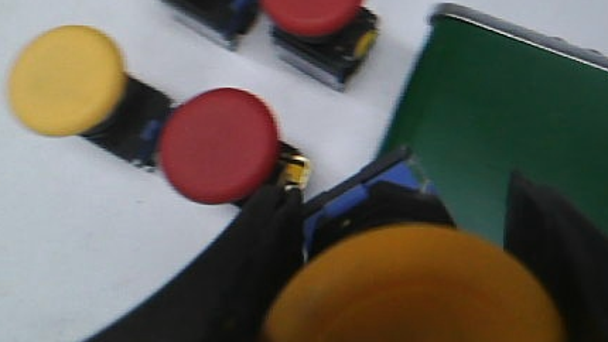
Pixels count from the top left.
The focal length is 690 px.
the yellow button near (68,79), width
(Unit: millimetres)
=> Maybe 37 mm.
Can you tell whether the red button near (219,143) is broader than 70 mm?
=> No
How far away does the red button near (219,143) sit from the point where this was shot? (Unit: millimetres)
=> Around 222 mm.
